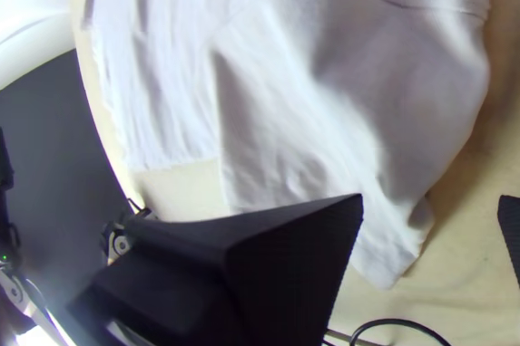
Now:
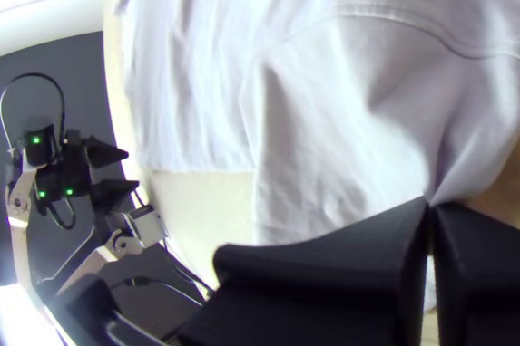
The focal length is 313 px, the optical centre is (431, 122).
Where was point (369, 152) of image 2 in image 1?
[322, 117]
